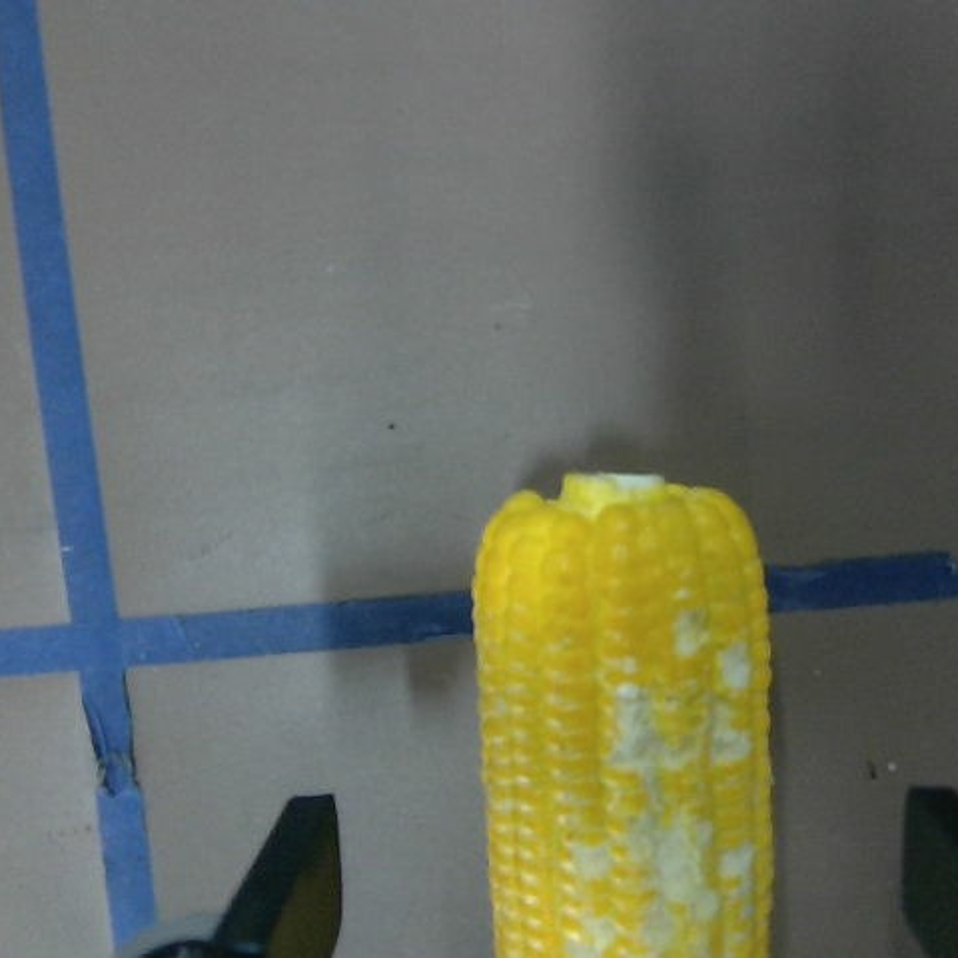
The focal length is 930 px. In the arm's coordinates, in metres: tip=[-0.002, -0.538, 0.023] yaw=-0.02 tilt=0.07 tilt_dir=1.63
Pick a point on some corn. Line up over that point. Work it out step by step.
Corn: pixel (619, 589)
Going straight down, the gripper lands at: (614, 814)
Error right in the picture ~ 0.000 m
Error up in the picture ~ 0.042 m
Picture right, in the arm's axes = (cos(yaw), sin(yaw)) = (cos(-0.02), sin(-0.02)) = (1.000, -0.020)
Picture up, in the arm's axes = (-sin(yaw), cos(yaw)) = (0.020, 1.000)
Move = error right * picture right + error up * picture up = 0.000 * (1.000, -0.020) + 0.042 * (0.020, 1.000) = (0.001, 0.042) m
New position = tip + move = (-0.002, -0.538) + (0.001, 0.042) = (-0.001, -0.496) m
Length of the move = sqrt(0.001**2 + 0.042**2) = 0.042 m
Already lined up (within 0.02 m)? 0.042 >= 0.02, so no
